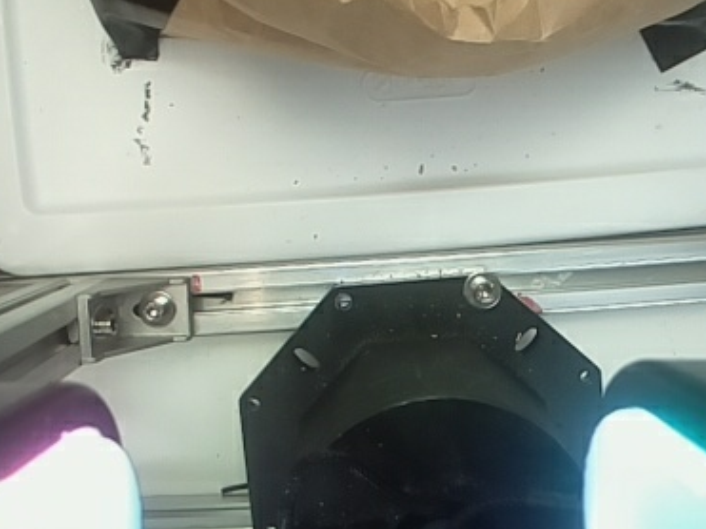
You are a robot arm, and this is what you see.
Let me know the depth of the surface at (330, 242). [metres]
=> 0.299 m
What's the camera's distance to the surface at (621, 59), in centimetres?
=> 28.7 cm
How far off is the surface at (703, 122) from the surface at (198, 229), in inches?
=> 9.7 in
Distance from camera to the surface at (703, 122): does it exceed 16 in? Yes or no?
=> No
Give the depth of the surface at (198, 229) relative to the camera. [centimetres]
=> 30.1 cm
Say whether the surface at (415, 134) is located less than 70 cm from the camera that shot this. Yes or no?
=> Yes
